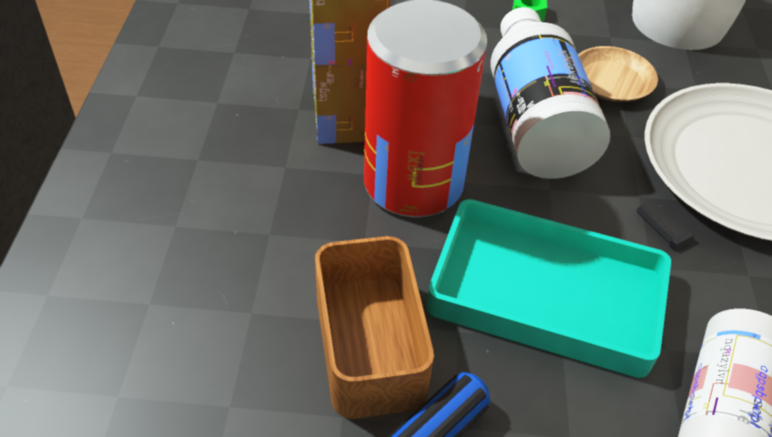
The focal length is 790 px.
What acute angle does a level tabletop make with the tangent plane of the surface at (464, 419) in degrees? Approx. 67°
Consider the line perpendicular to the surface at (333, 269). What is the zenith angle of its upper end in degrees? Approx. 90°
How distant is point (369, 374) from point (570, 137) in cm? Approx. 20 centimeters
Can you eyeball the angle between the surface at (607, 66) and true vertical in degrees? Approx. 90°
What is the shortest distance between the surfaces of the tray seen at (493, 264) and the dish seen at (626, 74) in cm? Approx. 14 centimeters
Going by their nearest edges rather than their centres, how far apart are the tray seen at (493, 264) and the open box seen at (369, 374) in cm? Approx. 1 centimeter
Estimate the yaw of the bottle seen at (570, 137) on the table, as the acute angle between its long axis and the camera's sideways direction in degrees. Approx. 84°
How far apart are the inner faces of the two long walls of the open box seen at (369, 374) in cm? Approx. 5 centimeters
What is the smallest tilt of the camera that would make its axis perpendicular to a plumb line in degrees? Approx. 49°
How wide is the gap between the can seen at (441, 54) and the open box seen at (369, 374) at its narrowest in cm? Approx. 5 centimeters
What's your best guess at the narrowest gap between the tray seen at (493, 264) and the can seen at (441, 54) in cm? Approx. 1 centimeter
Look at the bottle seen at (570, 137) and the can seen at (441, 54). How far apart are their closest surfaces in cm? Approx. 3 centimeters
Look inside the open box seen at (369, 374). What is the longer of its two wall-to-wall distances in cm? Approx. 8 centimeters
